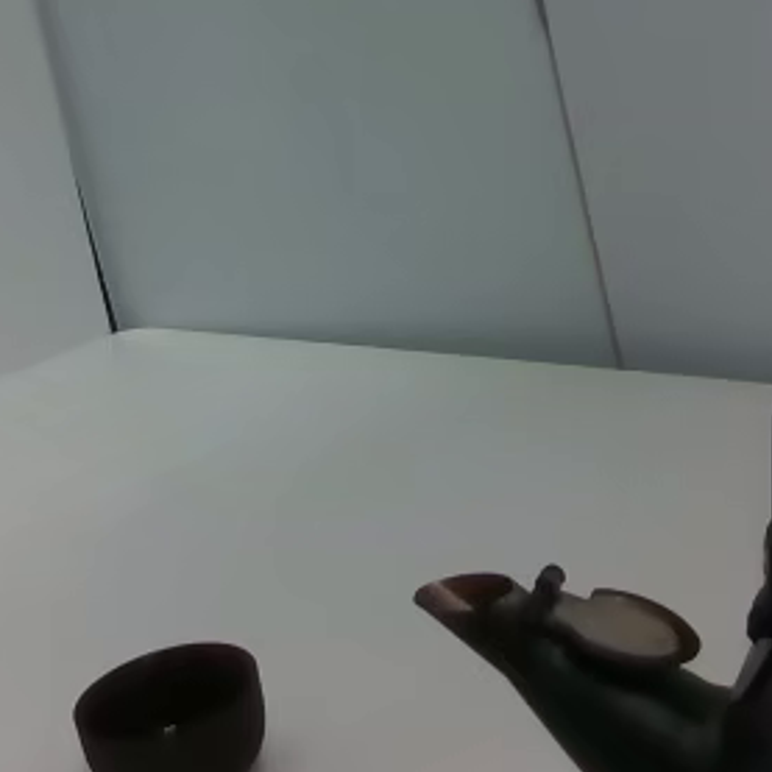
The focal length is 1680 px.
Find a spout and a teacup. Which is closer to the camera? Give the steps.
Spout: pixel (544, 617), depth ≈ 30.5 cm
Teacup: pixel (171, 720), depth ≈ 46.9 cm
Depths: 30.5 < 46.9
Closer to the camera: spout
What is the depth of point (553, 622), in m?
0.304
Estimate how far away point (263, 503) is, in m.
0.678
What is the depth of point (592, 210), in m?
0.751
